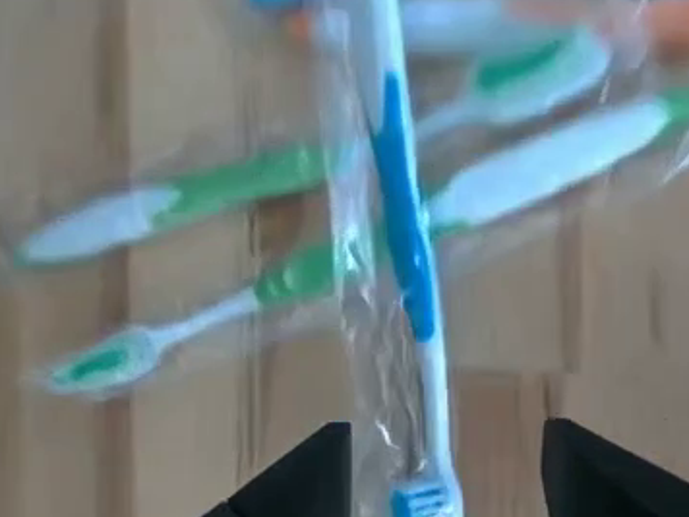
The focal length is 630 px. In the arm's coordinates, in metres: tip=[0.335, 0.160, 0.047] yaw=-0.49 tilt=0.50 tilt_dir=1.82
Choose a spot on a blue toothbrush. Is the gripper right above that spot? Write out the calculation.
Blue toothbrush: at (426, 498)
Going straight down, the gripper lands at: (509, 409)
Gap right in the image ≈ -0.016 m
Gap up in the image ≈ -0.020 m
Image right, in the arm's axes = (cos(yaw), sin(yaw)) = (cos(-0.49), sin(-0.49)) = (0.882, -0.471)
Image up, in the arm's axes = (-sin(yaw), cos(yaw)) = (0.471, 0.882)
Move = gap right × image right + gap up × image up = -0.016 × (0.882, -0.471) + (-0.020) × (0.471, 0.882) = (-0.024, -0.010) m
Goal = tip + move = (0.335, 0.160) + (-0.024, -0.010) = (0.311, 0.150) m
Distance to move = √((-0.024)² + (-0.010)²) = 0.026 m
Lined up (within 0.02 m)? 0.026 ≥ 0.02, so no
